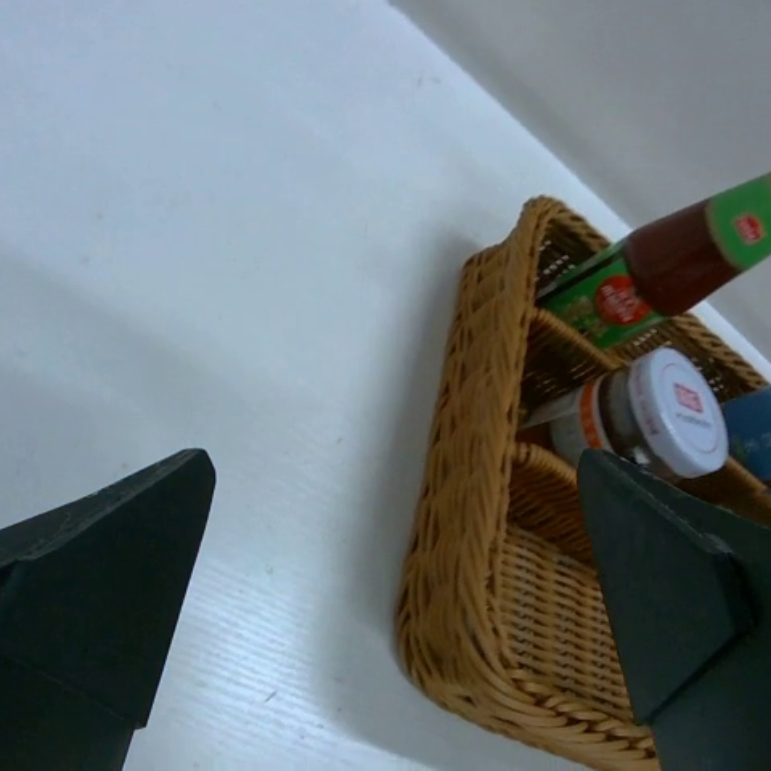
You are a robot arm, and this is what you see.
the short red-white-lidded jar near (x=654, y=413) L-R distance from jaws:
right: 0.11 m
